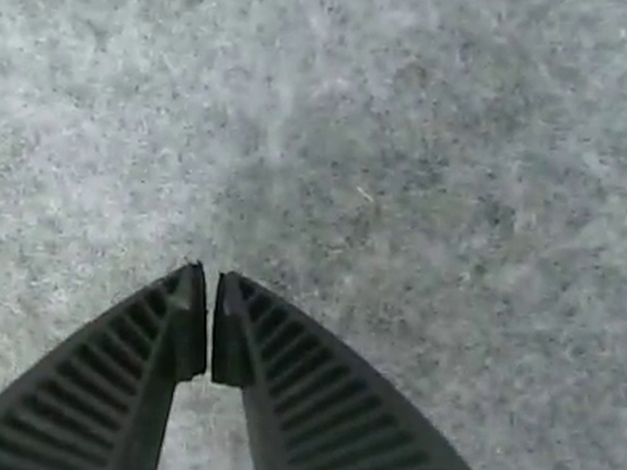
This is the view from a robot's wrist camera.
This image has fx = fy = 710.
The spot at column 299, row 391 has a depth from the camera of 10.1 centimetres.
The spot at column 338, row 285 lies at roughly 15.2 centimetres from the camera.
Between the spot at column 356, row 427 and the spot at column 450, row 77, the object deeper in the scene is the spot at column 450, row 77.
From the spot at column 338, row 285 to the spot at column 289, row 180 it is 2.4 centimetres.
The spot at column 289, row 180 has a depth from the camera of 15.3 centimetres.
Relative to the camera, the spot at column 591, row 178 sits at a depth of 15.2 centimetres.
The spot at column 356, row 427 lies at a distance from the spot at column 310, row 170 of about 7.0 centimetres.
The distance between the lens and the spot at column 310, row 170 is 15.2 centimetres.
